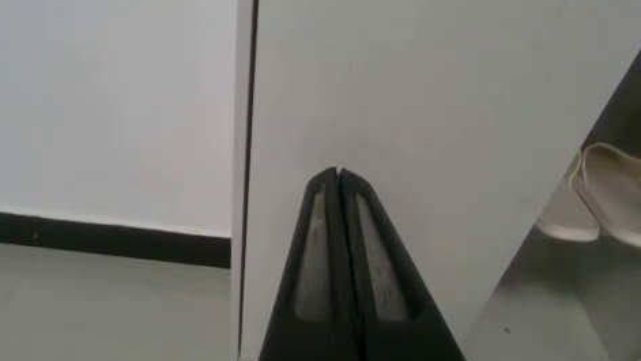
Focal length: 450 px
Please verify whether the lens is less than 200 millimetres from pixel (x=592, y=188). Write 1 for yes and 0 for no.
0

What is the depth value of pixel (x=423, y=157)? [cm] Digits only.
30.4

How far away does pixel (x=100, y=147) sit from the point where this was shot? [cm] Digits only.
60.8

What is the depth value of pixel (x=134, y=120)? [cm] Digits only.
58.2

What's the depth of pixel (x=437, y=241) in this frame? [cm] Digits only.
35.4

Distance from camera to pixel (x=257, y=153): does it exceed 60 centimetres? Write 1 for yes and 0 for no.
0

